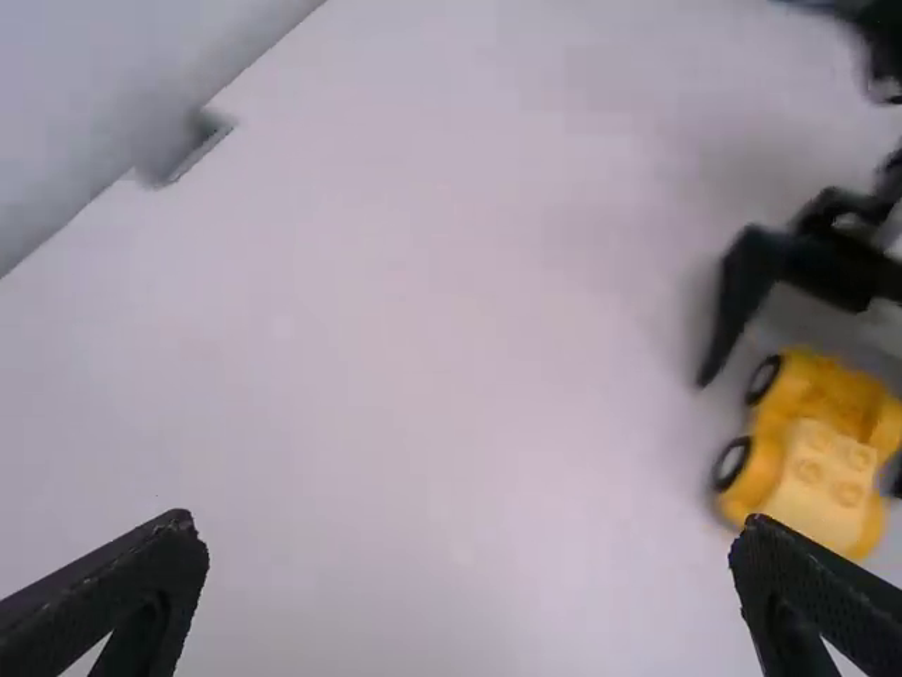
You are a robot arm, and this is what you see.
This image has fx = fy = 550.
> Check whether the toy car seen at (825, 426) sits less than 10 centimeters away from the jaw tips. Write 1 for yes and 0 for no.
0
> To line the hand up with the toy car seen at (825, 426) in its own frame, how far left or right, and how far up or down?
15.2 centimeters right / 5.9 centimeters down
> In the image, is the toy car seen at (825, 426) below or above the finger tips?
above
